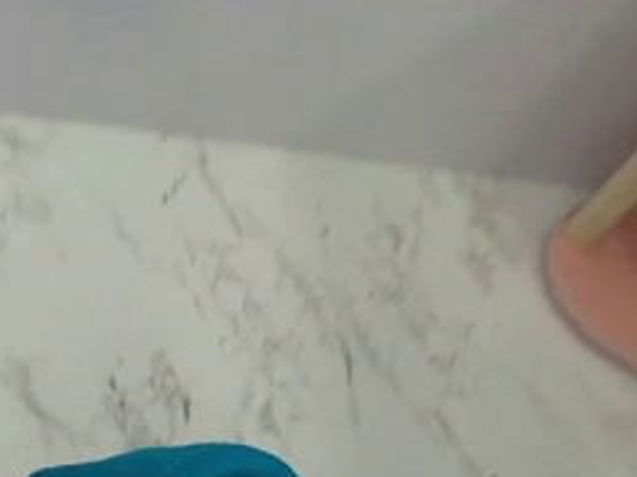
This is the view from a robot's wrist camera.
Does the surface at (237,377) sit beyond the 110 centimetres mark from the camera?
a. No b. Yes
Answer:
a. No
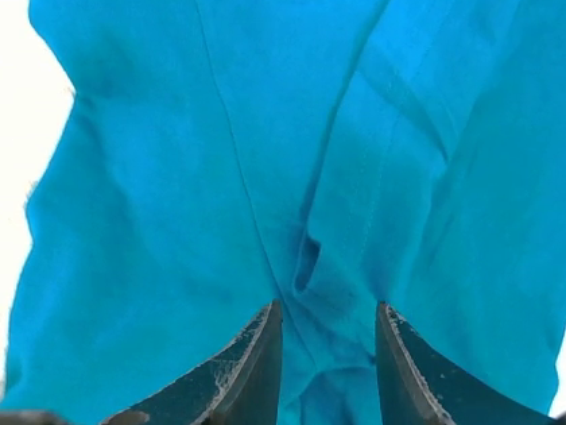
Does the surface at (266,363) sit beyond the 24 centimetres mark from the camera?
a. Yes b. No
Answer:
b. No
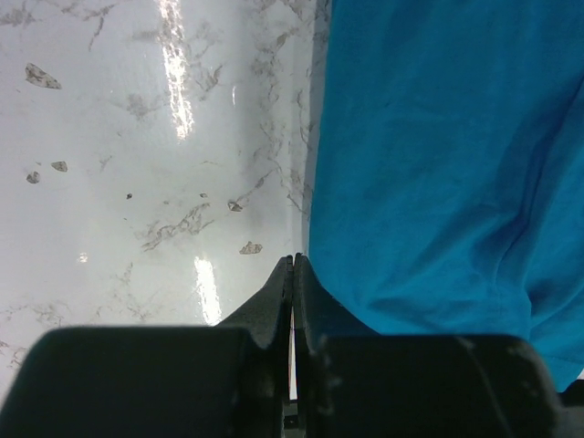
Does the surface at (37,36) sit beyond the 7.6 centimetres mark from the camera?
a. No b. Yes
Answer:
b. Yes
